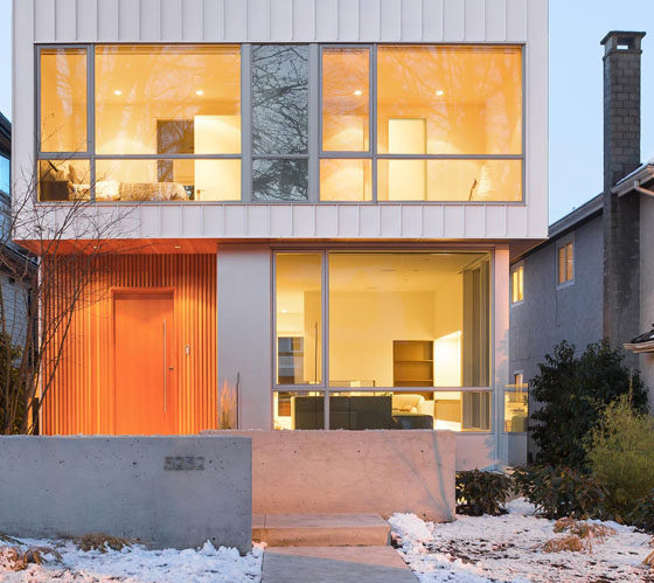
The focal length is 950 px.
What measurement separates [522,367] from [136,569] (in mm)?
17083

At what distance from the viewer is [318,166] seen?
11.8 metres

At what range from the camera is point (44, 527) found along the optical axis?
22.0 feet

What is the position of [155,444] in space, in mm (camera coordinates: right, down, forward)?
(-1214, 1084, 6745)

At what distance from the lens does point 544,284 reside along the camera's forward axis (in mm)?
20431

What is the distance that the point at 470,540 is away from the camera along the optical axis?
24.4 ft

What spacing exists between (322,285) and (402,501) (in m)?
4.42

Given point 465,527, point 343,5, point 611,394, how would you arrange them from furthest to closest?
1. point 611,394
2. point 343,5
3. point 465,527

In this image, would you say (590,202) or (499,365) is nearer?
(499,365)

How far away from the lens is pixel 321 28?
11717 mm

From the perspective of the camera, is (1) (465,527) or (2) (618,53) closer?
(1) (465,527)

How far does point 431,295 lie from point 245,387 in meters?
2.68

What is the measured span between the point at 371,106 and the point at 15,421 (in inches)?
222

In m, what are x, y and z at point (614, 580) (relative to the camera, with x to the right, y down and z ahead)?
(1.82, 1.82, 6.09)

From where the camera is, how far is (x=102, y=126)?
1177cm

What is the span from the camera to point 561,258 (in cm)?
1935

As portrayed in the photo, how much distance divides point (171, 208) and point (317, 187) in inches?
71.7

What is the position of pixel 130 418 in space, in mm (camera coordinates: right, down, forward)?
(-2701, 1745, 13024)

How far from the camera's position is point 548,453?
14512mm

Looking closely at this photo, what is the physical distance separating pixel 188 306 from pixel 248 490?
6634 mm

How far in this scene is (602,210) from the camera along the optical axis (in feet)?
54.4

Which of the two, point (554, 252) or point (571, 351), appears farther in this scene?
point (554, 252)

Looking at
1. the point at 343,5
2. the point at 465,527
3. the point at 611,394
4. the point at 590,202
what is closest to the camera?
the point at 465,527
